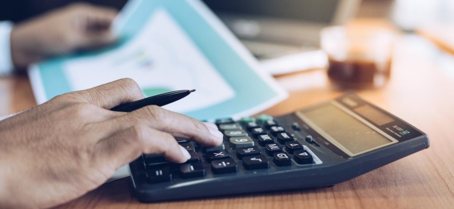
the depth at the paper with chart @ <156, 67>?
0.58 m

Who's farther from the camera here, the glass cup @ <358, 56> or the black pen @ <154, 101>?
the glass cup

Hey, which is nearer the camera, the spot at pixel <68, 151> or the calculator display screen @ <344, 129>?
the spot at pixel <68, 151>

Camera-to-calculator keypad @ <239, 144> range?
0.40 m

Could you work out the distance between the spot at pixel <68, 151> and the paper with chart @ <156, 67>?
0.24 m

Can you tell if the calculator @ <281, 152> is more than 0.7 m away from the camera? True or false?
false

